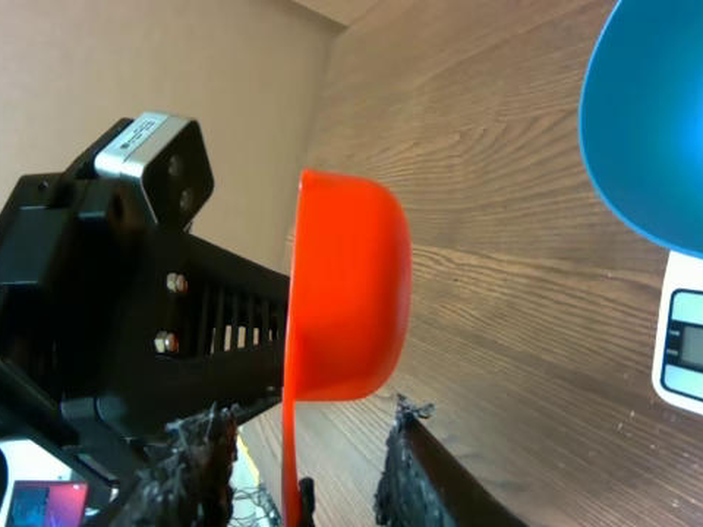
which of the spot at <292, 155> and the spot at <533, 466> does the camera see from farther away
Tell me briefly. the spot at <292, 155>
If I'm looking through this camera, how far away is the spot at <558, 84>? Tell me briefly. Close to 397 millimetres.
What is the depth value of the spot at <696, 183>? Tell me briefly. Approximately 239 millimetres.
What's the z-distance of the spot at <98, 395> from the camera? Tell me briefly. I'd estimate 115 millimetres.
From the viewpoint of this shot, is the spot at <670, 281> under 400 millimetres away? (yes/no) yes
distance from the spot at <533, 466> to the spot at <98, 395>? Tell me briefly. About 321 millimetres.
